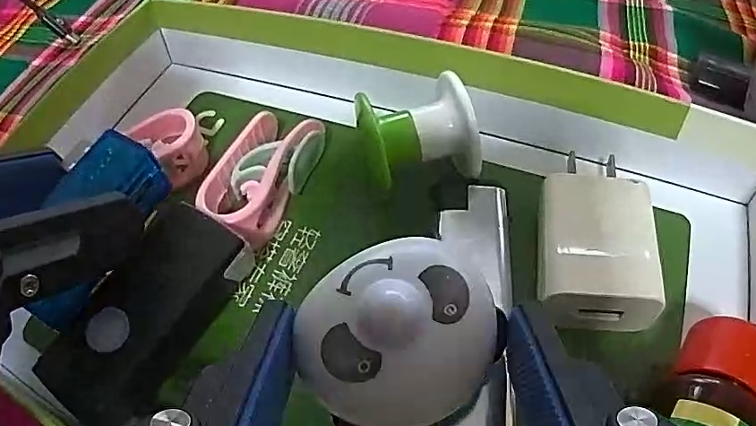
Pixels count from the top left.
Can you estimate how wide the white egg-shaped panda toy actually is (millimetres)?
Around 43 mm
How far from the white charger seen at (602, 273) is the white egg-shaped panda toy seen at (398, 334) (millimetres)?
Around 57 mm
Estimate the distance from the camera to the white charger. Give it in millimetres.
Around 129 mm
